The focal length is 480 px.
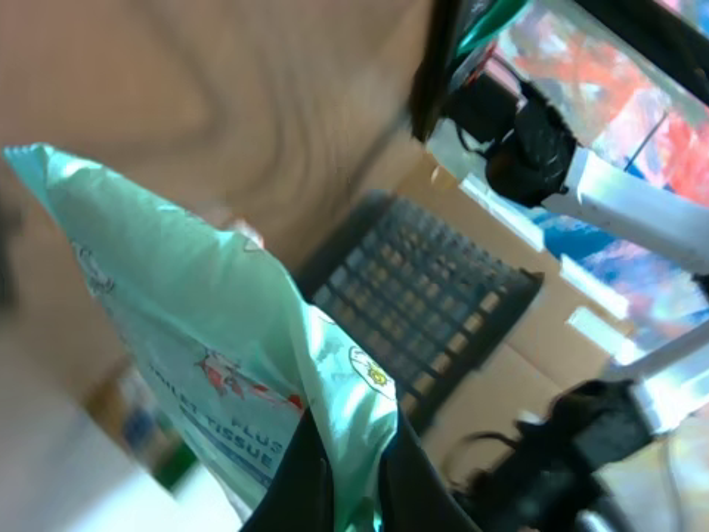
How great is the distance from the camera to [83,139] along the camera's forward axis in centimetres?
14.0

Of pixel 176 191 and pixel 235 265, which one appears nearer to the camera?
pixel 235 265

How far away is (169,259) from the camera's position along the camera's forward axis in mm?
101

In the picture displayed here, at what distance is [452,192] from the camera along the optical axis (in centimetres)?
109.0

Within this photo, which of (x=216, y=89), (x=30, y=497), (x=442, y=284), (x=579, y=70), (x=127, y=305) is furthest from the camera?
(x=579, y=70)

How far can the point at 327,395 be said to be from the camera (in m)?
0.077

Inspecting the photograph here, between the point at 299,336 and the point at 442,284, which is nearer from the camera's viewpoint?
the point at 299,336

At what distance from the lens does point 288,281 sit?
95mm

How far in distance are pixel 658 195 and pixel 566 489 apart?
0.299 meters

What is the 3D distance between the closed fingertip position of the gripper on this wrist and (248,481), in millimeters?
30

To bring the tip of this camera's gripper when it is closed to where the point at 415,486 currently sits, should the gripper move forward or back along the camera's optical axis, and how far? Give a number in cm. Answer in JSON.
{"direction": "back", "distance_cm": 3.2}

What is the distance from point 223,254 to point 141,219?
0.072 feet

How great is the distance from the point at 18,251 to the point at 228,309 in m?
0.101

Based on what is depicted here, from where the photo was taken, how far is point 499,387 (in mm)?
1089

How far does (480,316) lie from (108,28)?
61.0cm

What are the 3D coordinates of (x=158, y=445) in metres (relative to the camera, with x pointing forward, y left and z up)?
(0.313, 0.129, -0.118)

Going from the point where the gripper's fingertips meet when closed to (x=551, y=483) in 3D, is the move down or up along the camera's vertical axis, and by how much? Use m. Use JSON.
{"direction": "down", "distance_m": 0.160}

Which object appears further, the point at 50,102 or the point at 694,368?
the point at 694,368

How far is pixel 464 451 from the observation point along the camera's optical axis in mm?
1086

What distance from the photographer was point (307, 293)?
0.682m

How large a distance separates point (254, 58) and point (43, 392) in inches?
7.92

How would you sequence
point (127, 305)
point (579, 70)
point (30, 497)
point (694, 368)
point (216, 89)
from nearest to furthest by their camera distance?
point (127, 305), point (216, 89), point (30, 497), point (694, 368), point (579, 70)

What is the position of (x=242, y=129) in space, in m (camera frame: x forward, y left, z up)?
(0.224, 0.052, 0.064)

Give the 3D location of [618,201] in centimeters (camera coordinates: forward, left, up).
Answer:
(48.0, -26.3, 6.4)

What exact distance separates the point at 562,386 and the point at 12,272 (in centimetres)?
112.1

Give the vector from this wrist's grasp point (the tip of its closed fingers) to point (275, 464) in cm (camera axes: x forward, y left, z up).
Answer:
(0.7, 1.5, -0.8)

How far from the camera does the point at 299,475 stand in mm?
67
